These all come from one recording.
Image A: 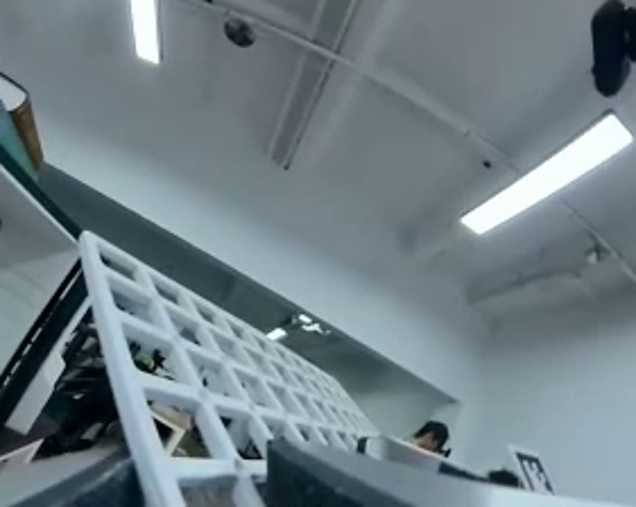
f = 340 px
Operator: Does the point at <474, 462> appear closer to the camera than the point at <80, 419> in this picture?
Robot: no
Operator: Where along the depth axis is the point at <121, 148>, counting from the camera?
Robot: 3.06 meters
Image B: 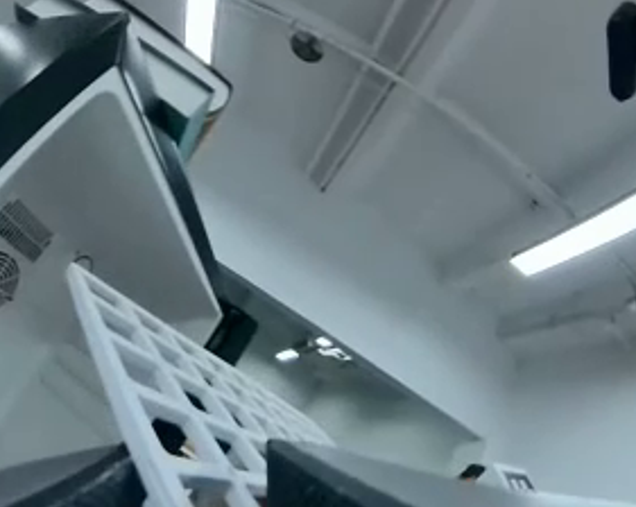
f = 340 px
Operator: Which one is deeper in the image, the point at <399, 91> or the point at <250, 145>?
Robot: the point at <250, 145>
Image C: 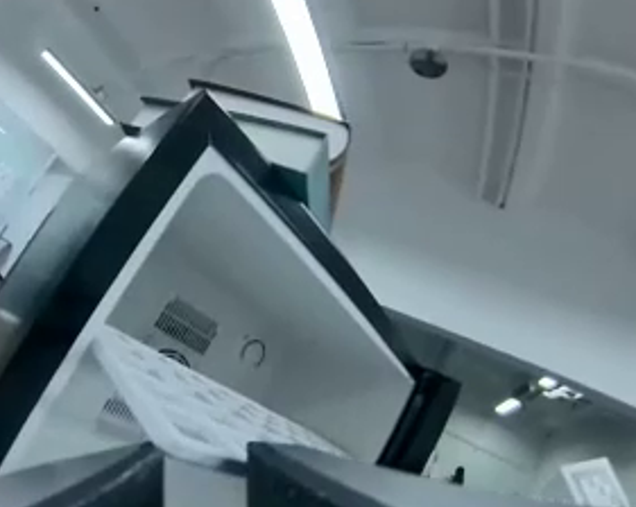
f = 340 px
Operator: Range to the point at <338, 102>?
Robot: 2.18 meters
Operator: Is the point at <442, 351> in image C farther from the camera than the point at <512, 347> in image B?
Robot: yes
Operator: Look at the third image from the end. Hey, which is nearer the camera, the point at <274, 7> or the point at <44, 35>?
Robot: the point at <274, 7>
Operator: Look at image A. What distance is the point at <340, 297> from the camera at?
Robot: 3.34 meters
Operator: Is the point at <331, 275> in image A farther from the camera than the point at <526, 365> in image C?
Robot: yes
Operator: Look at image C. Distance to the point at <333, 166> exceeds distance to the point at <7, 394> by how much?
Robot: 0.15 meters
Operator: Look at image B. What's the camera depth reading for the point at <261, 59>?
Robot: 2.67 meters
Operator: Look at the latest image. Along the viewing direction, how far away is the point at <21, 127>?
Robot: 3.30 meters
